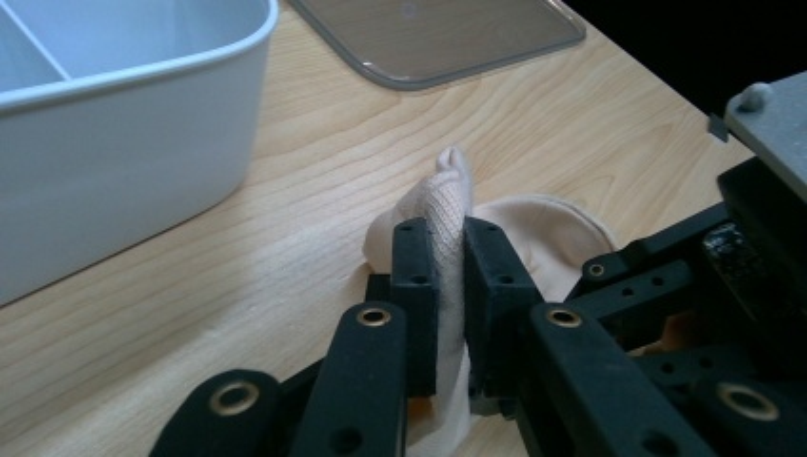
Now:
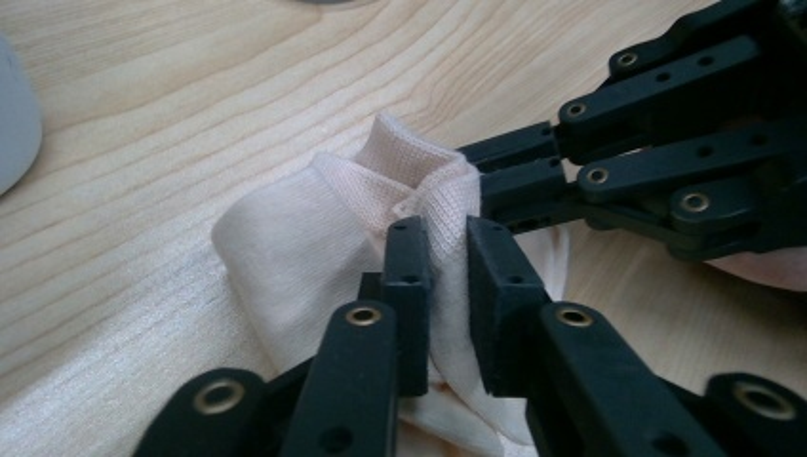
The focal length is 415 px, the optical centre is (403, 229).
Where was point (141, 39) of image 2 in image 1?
[289, 106]
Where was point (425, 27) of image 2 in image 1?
[469, 113]
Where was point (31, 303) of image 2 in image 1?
[243, 264]
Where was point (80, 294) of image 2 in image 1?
[269, 262]
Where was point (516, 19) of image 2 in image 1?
[532, 112]
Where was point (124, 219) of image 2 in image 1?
[289, 221]
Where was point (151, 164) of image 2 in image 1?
[302, 188]
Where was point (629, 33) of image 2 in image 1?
[614, 128]
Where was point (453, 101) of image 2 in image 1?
[489, 167]
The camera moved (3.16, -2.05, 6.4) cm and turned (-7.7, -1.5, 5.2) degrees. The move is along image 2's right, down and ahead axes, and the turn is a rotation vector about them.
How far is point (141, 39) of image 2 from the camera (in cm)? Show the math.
Same point in image 1: (289, 106)
Lens distortion: small
Without the rotation = (289, 106) rotated by (7.7, 1.5, -5.2) degrees = (282, 55)
Disparity in x = 282 - 141 = 141 px
Pixels from centre = 282 - 403 = -121 px
Depth = (focal length × move right - pixels from centre × move ahead) / disparity = (415 × 3.16 - (-121) × 6.4) / 141 = (1311.4 - (-774.4)) / 141 = 2085.8 / 141 = 14.8 cm
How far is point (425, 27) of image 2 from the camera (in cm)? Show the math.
Same point in image 1: (469, 113)
Lens distortion: small
Without the rotation = (469, 113) rotated by (7.7, 1.5, -5.2) degrees = (470, 43)
Disparity in x = 470 - 425 = 45 px
Pixels from centre = 470 - 403 = 67 px
Depth = (focal length × move right - pixels from centre × move ahead) / disparity = (415 × 3.16 - 67 × 6.4) / 45 = (1311.4 - 428.8) / 45 = 882.6 / 45 = 19.6 cm
